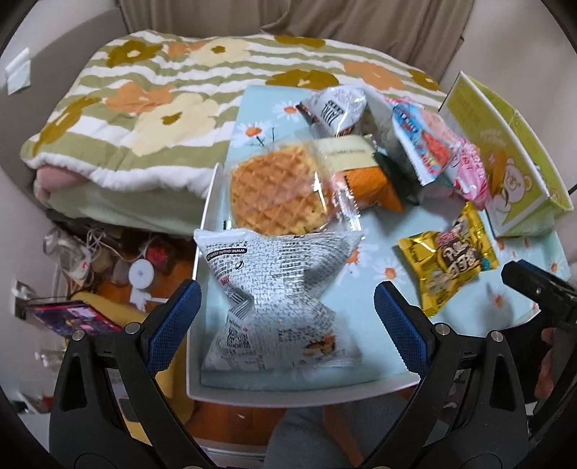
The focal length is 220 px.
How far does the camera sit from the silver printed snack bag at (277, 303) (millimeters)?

110 mm.

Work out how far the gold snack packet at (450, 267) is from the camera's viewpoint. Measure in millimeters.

168 mm.

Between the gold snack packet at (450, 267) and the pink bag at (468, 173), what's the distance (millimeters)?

133 mm.

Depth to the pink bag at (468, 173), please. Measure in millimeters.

208 mm.

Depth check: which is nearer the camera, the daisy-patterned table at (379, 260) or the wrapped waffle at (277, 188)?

The wrapped waffle.

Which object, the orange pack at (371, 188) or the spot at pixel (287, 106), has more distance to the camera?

The spot at pixel (287, 106).

